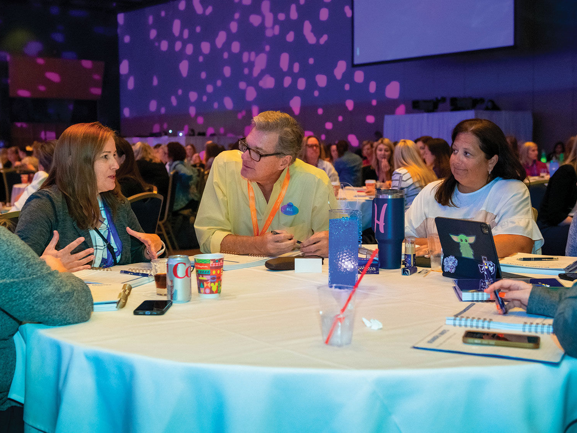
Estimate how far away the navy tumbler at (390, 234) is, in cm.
204.7
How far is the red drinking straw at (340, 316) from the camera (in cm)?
121.9
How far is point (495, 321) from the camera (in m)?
1.36
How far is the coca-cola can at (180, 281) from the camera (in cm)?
161.9
